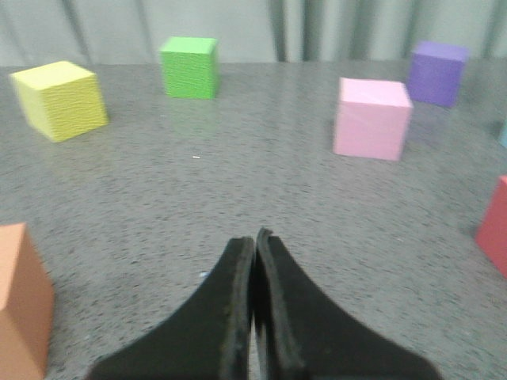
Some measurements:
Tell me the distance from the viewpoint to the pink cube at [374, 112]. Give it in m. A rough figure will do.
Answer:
0.37 m
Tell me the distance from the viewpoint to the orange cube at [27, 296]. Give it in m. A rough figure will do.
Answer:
0.21 m
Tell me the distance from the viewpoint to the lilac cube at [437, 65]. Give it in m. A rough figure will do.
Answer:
0.48 m
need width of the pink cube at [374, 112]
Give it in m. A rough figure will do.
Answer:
0.07 m
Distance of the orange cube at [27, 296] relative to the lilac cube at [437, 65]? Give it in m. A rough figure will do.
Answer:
0.48 m
